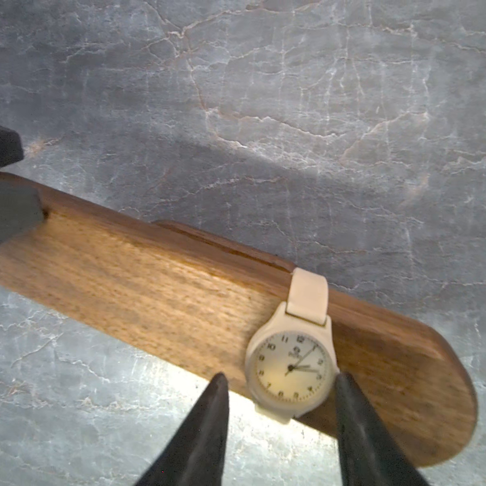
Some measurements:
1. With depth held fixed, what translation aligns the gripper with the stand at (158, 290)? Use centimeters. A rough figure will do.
Left: 5 centimetres, up: 2 centimetres
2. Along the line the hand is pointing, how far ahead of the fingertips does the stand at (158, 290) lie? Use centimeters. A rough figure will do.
Approximately 2 centimetres
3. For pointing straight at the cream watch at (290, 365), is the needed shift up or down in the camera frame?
Up
